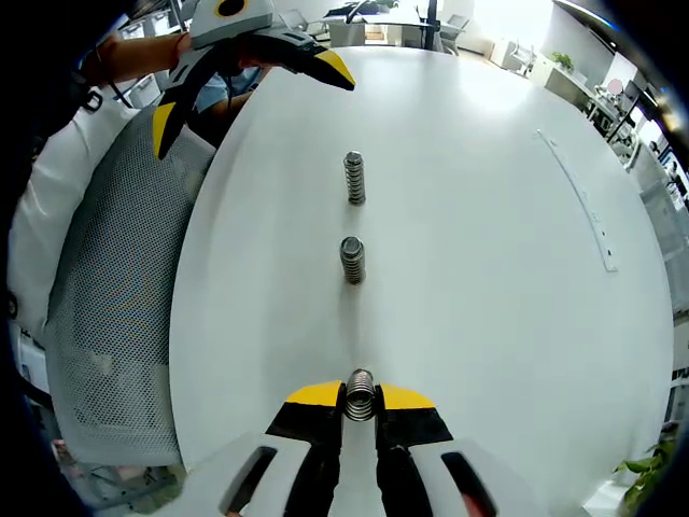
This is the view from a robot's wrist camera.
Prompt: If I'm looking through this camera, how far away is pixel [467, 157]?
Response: Its depth is about 231 mm.

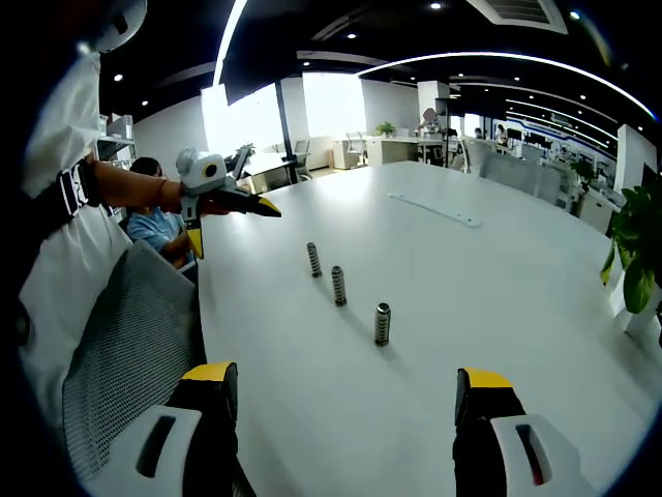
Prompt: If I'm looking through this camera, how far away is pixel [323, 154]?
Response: Its depth is about 4558 mm.

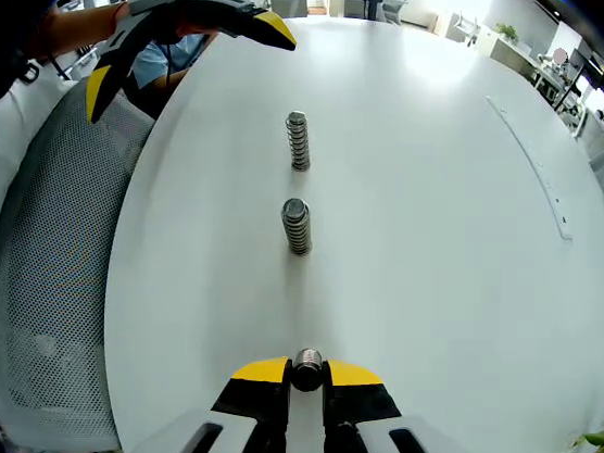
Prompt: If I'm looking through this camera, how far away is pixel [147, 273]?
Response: Its depth is about 168 mm.

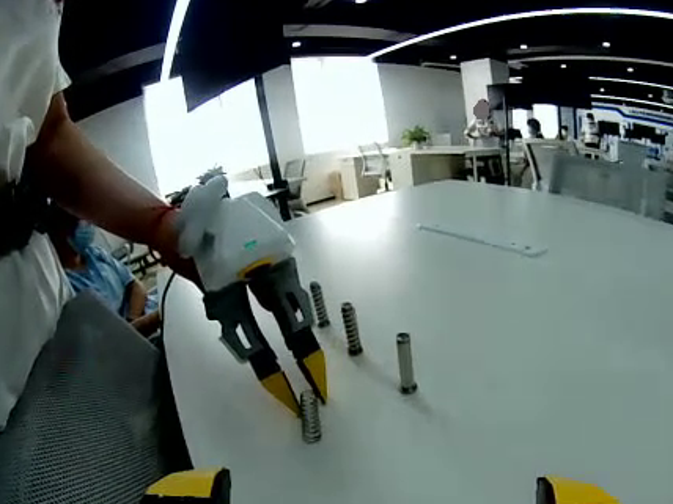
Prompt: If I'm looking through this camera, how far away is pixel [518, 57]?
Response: Its depth is about 4784 mm.

